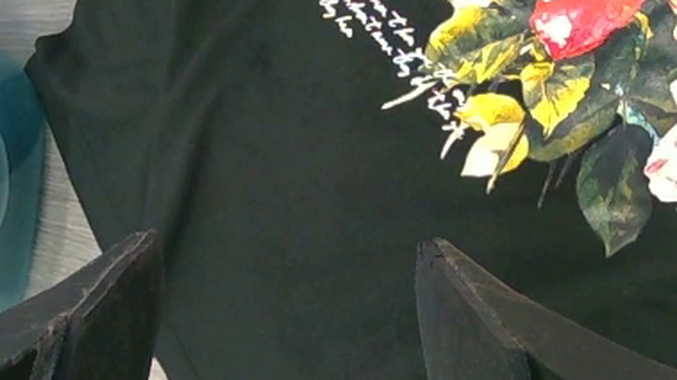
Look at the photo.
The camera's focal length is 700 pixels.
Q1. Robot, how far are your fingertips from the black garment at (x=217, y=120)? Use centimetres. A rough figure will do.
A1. 22 centimetres.

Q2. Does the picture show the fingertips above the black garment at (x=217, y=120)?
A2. No.

